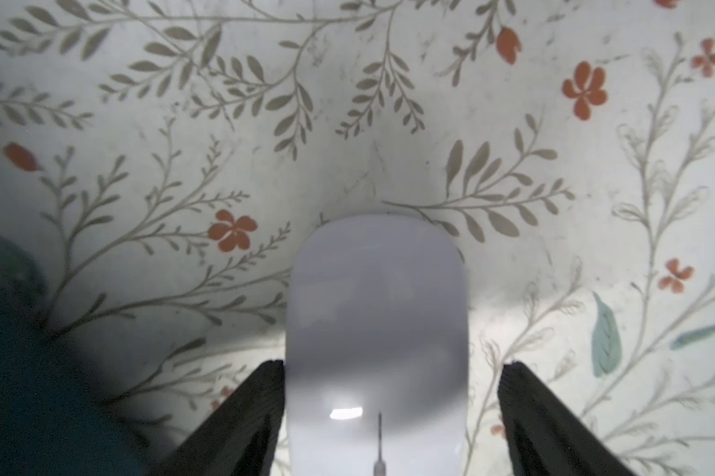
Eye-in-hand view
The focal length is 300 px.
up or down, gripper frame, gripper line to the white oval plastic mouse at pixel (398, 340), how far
Up by 14 mm.

